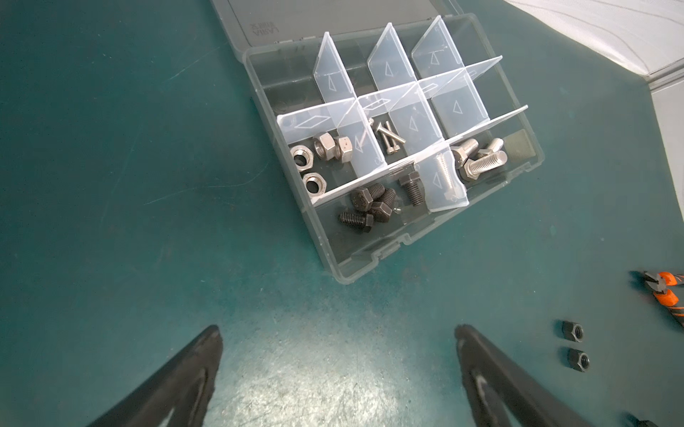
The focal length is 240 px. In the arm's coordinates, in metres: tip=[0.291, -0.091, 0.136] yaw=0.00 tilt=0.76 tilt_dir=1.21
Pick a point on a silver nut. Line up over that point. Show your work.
Silver nut: at (324, 143)
Where the gripper would land: (290, 303)
Offset right in the picture ≈ 0.023 m
Offset up in the picture ≈ 0.135 m
Picture right, in the arm's axes = (cos(yaw), sin(yaw)) = (cos(0.00), sin(0.00)) = (1.000, 0.000)
Picture up, in the arm's axes = (-sin(yaw), cos(yaw)) = (0.000, 1.000)
Move = offset right · picture right + offset up · picture up = 0.023 · (1.000, 0.000) + 0.135 · (0.000, 1.000) = (0.023, 0.135) m
Target = tip + move = (0.291, -0.091) + (0.023, 0.135) = (0.314, 0.044) m
Length of the move = √(0.023² + 0.135²) = 0.137 m
Already lined up (within 0.02 m)? 0.137 ≥ 0.02, so no
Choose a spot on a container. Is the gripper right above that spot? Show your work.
Container: at (336, 86)
Where the gripper would land: (290, 303)
Offset right in the picture ≈ 0.031 m
Offset up in the picture ≈ 0.184 m
Picture right, in the arm's axes = (cos(yaw), sin(yaw)) = (cos(0.00), sin(0.00)) = (1.000, 0.000)
Picture up, in the arm's axes = (-sin(yaw), cos(yaw)) = (0.000, 1.000)
Move = offset right · picture right + offset up · picture up = 0.031 · (1.000, 0.000) + 0.184 · (0.000, 1.000) = (0.031, 0.184) m
Target = tip + move = (0.291, -0.091) + (0.031, 0.184) = (0.322, 0.093) m
Length of the move = √(0.031² + 0.184²) = 0.187 m
Lined up (within 0.02 m)? 0.187 ≥ 0.02, so no
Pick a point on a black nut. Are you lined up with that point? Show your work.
Black nut: at (578, 359)
Where the gripper would land: (290, 303)
Offset right in the picture ≈ 0.353 m
Offset up in the picture ≈ -0.078 m
Picture right, in the arm's axes = (cos(yaw), sin(yaw)) = (cos(0.00), sin(0.00)) = (1.000, 0.000)
Picture up, in the arm's axes = (-sin(yaw), cos(yaw)) = (0.000, 1.000)
Move = offset right · picture right + offset up · picture up = 0.353 · (1.000, 0.000) + (-0.078) · (0.000, 1.000) = (0.353, -0.078) m
Target = tip + move = (0.291, -0.091) + (0.353, -0.078) = (0.644, -0.169) m
Length of the move = √(0.353² + (-0.078)²) = 0.362 m
Lined up (within 0.02 m)? 0.362 ≥ 0.02, so no
